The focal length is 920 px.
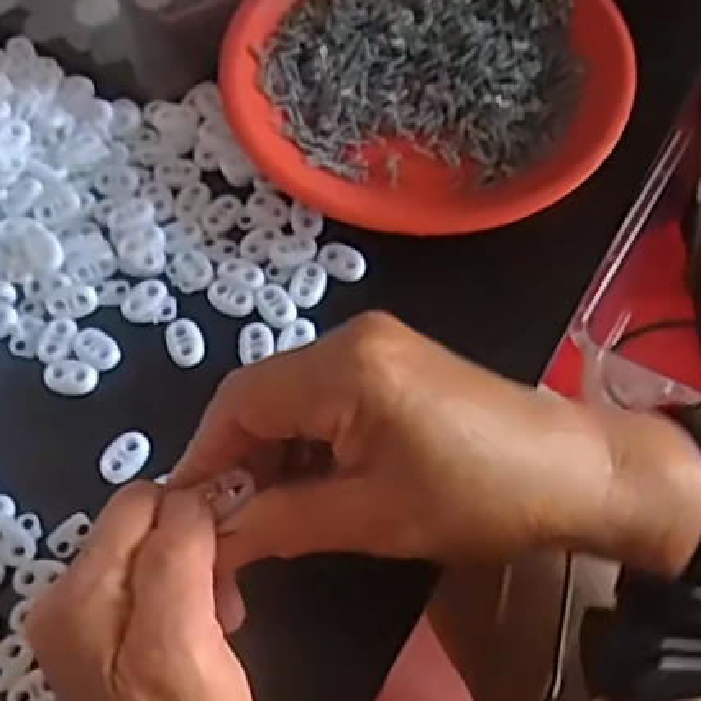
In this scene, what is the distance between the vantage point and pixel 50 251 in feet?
1.373

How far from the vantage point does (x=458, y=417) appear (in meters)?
0.269

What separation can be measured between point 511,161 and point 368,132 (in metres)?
0.071

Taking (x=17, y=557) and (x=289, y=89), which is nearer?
(x=17, y=557)

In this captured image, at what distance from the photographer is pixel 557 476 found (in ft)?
0.905

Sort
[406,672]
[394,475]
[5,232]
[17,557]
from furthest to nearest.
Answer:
[406,672], [5,232], [17,557], [394,475]

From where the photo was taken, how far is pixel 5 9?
0.505m

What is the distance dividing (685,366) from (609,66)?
337 millimetres

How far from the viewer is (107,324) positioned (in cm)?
41.4

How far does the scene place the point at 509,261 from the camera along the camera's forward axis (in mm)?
575

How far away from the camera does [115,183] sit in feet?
1.466

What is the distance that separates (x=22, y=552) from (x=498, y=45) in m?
0.327

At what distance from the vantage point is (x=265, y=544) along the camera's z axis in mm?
284

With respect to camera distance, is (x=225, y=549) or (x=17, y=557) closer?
(x=225, y=549)

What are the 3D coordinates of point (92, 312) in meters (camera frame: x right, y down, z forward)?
(-0.117, -0.017, 0.418)

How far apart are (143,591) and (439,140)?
0.275 metres

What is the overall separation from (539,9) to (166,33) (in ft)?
0.613

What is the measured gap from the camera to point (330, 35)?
0.470 meters

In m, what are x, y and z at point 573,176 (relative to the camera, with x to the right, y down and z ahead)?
(0.100, -0.078, 0.414)

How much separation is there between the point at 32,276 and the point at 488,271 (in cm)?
27.8

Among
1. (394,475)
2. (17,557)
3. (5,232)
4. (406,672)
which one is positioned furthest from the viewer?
(406,672)

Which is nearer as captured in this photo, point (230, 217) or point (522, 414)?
point (522, 414)

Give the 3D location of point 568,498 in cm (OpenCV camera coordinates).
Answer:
(6.6, 4.5, 27.7)
